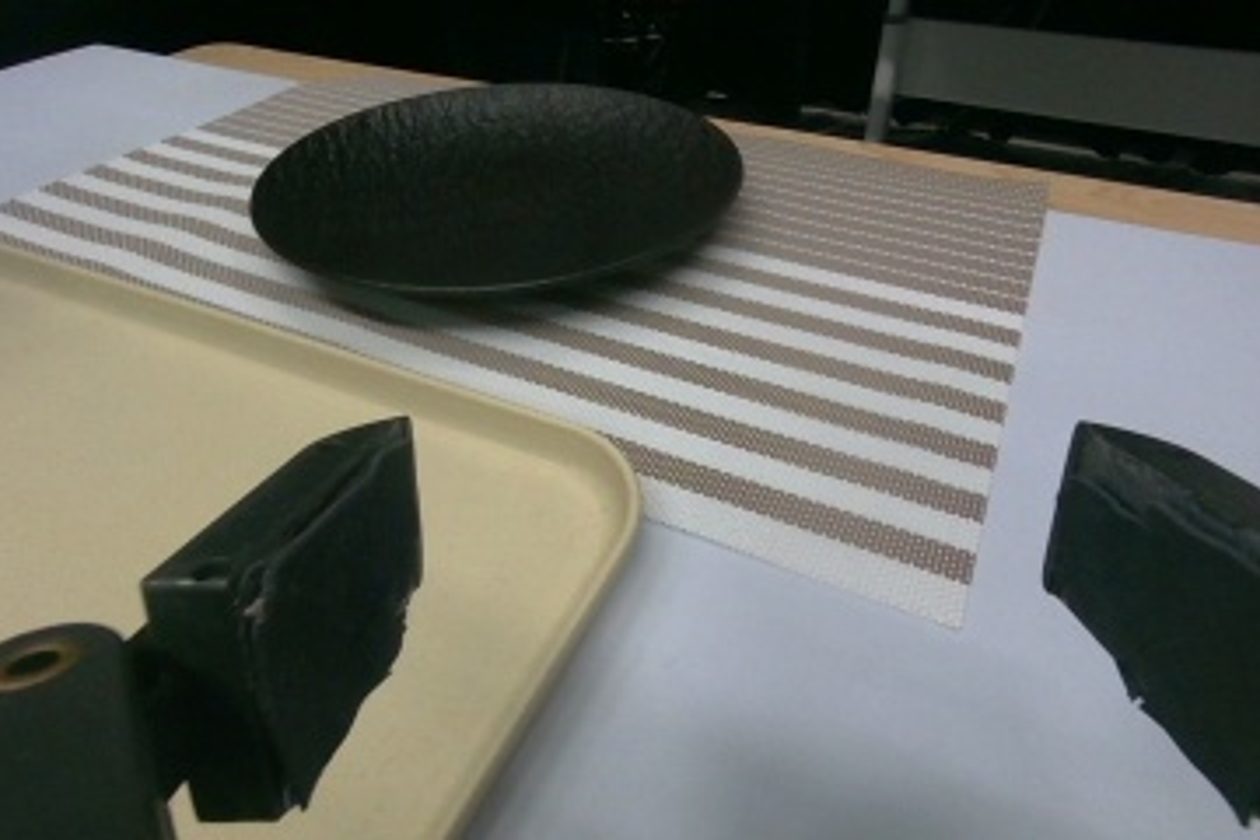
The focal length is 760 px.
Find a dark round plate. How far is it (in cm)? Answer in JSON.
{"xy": [502, 187], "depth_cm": 34.7}
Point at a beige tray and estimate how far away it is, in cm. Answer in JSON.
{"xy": [113, 404], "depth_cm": 24.3}
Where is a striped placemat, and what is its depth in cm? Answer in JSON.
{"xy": [785, 365], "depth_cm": 26.1}
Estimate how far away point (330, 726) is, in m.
0.07
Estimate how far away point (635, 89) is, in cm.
177.5
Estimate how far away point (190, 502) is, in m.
0.21
